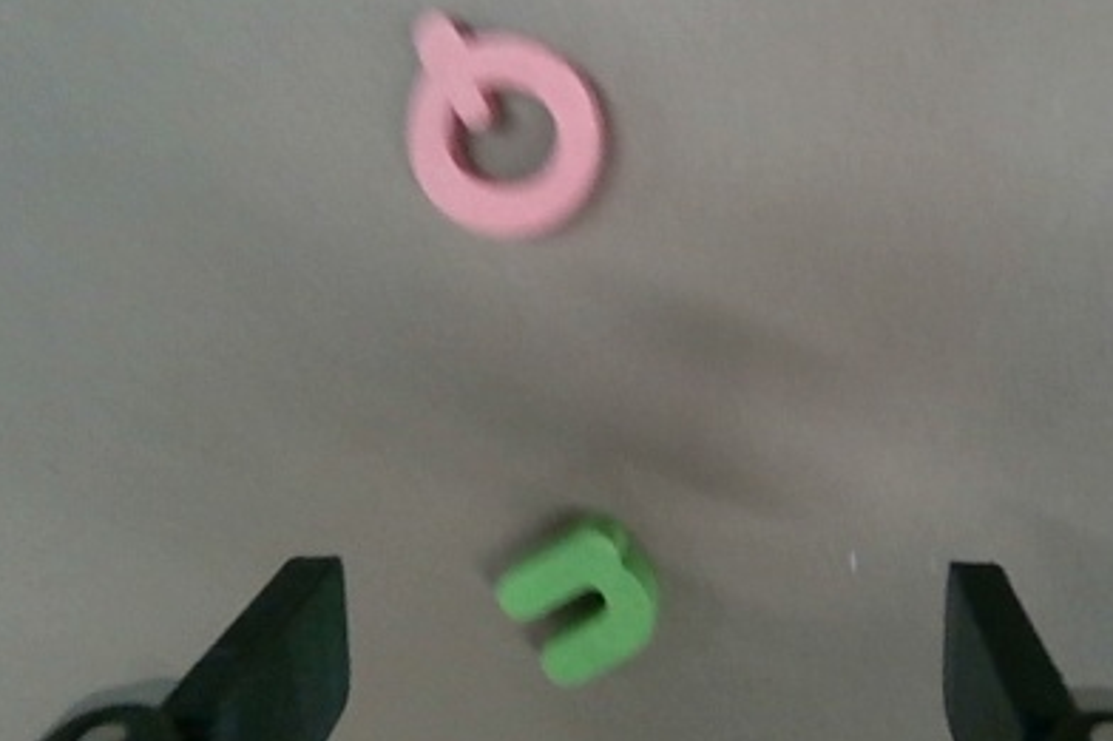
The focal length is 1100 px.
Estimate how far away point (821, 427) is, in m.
0.194
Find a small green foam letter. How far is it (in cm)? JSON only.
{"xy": [594, 557], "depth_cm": 19.2}
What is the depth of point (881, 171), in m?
0.186
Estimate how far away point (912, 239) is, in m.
0.188
